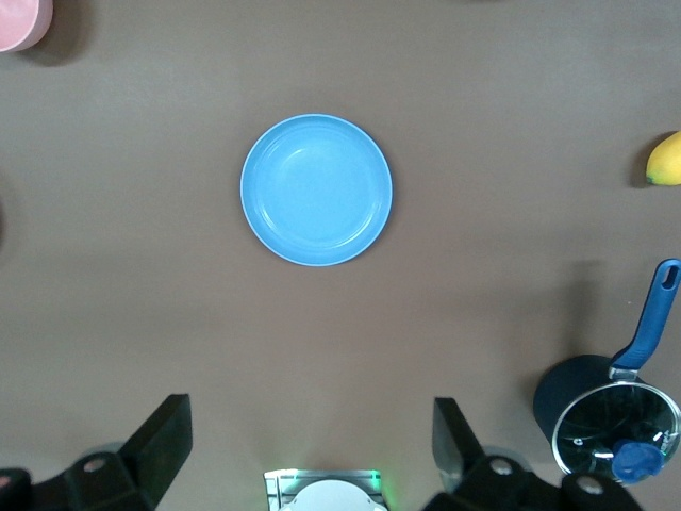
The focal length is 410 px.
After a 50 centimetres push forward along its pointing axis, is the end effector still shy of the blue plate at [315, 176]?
No
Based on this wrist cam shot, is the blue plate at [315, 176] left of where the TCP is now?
Yes
